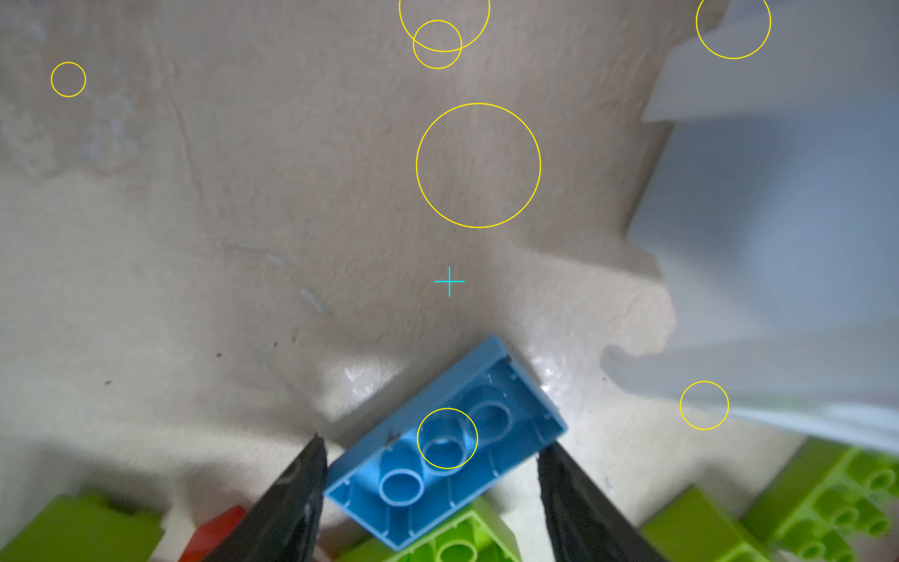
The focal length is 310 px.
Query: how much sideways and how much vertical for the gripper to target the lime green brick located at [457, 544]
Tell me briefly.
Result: 0.9 cm to the right and 3.6 cm down, then it's aligned.
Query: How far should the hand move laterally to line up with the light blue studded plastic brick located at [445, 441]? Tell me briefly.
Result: From here, 0.5 cm to the right.
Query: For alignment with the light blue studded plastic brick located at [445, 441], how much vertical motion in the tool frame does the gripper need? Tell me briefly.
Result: Jog 1.0 cm up.
